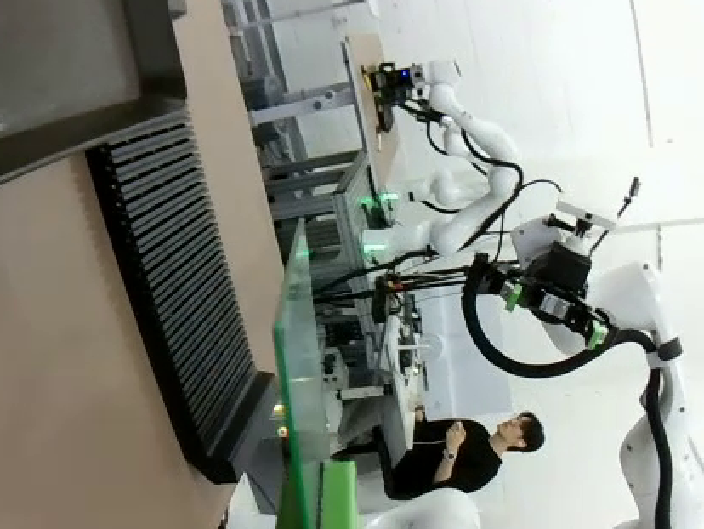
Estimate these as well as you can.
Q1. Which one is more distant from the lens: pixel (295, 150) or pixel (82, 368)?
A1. Pixel (295, 150)

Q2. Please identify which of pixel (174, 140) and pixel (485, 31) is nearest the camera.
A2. Pixel (174, 140)

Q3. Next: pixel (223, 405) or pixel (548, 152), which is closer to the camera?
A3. Pixel (223, 405)

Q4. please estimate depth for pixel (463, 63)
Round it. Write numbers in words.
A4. Four hundred seven centimetres

